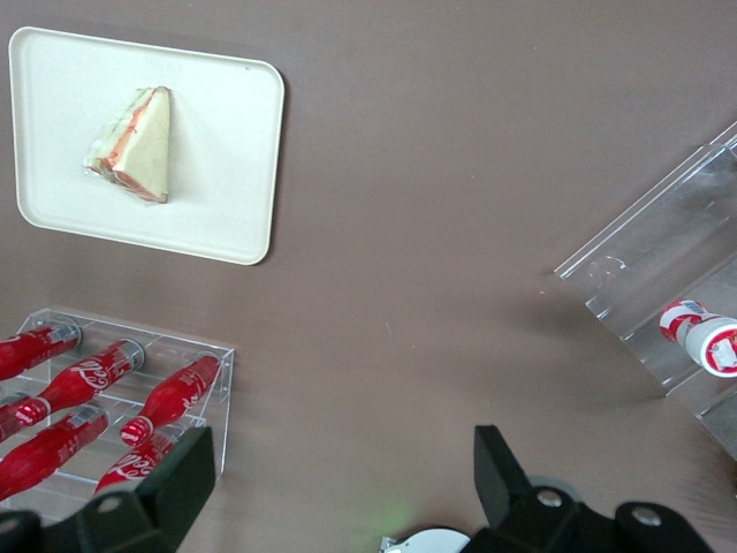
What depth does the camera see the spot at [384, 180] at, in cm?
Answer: about 58.1 cm
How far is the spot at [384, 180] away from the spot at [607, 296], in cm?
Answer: about 32.3 cm
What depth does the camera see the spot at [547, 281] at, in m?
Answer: about 0.595 m
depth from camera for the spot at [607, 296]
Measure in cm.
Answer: about 58.9 cm
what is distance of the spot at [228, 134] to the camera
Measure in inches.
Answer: about 22.9 in
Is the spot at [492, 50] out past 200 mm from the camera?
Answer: yes
